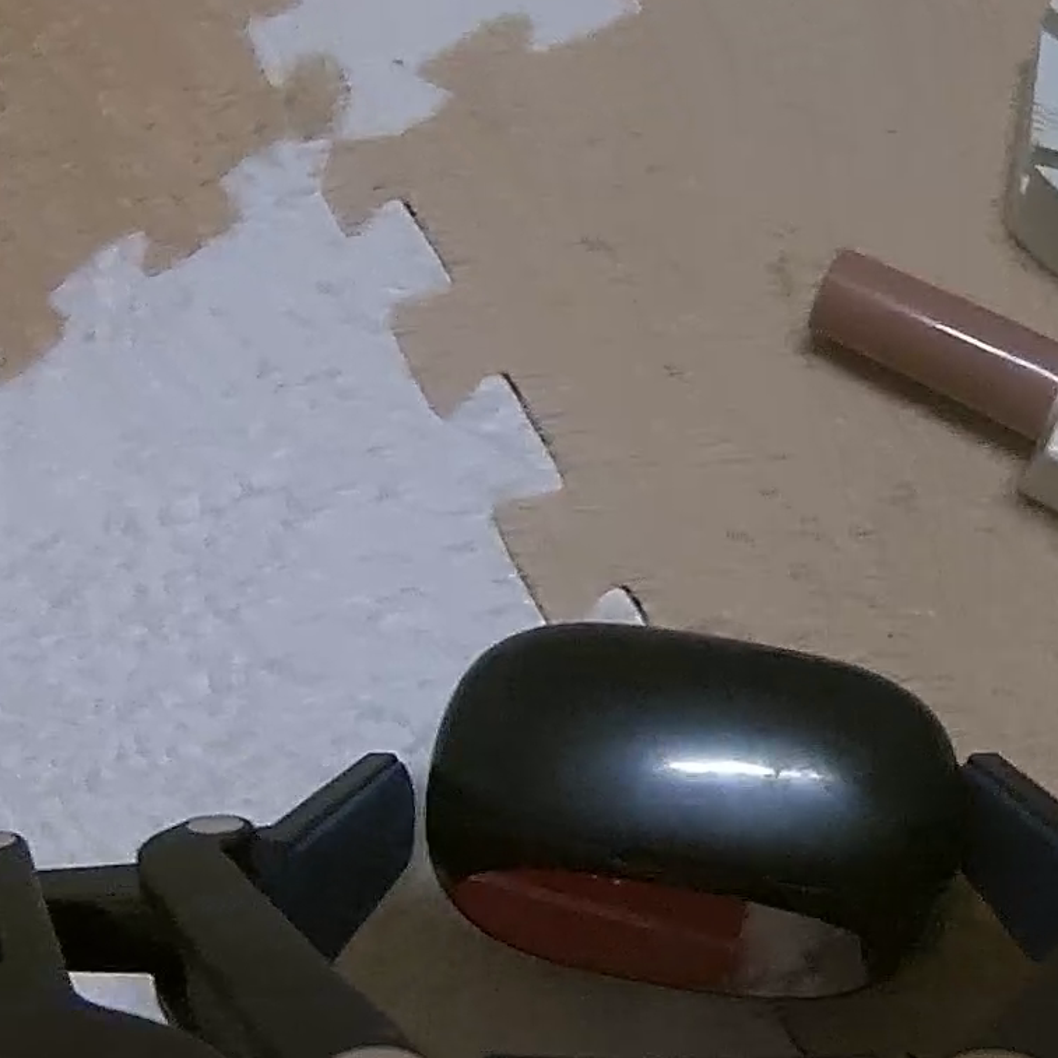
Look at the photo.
how long is the glossy black computer mouse
No need to be exact.
=> 3 in.
Guess how far the glossy black computer mouse is from the lens.
Options: 3 in | 5 in
=> 5 in
